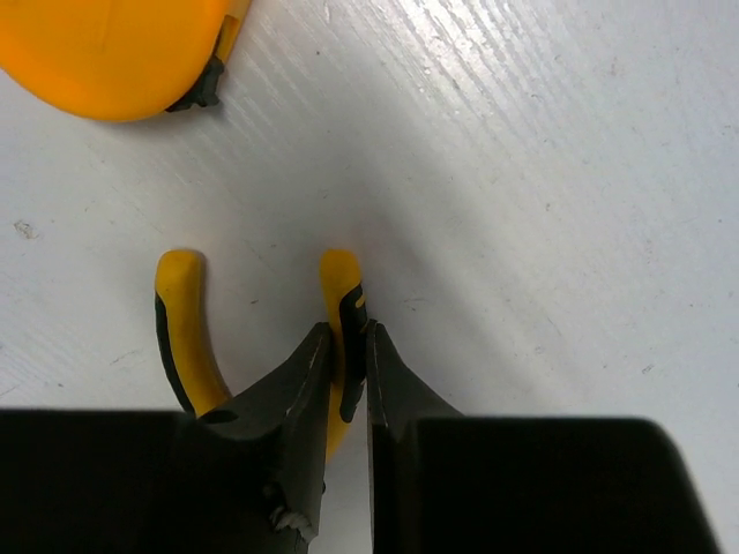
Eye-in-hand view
Work out how far pixel (297, 493) is from pixel (581, 39). [inches] Digits only. Answer: 4.9
Pixel (102, 113) and pixel (501, 188): which one is nearer to the camera? Answer: pixel (102, 113)
Which is the far one, pixel (452, 326) or pixel (581, 39)? Answer: pixel (452, 326)
How far does pixel (297, 493) lie from the point of view of this shot? [inches] Digits only. Answer: 3.0
Please tell me the depth of pixel (336, 154) as seen from the camera. [inches] Digits only. Answer: 4.9
If I drew a straight line from pixel (102, 113) to pixel (500, 204), how long would it be? [inches] Digits only. Answer: 4.2
I need the actual distance from pixel (336, 154) to pixel (452, 326), not the on-screen one. [inches] Digits only. Answer: 2.6
Compute the depth of pixel (500, 204) in camera coordinates. [inches] Digits only. Answer: 5.2
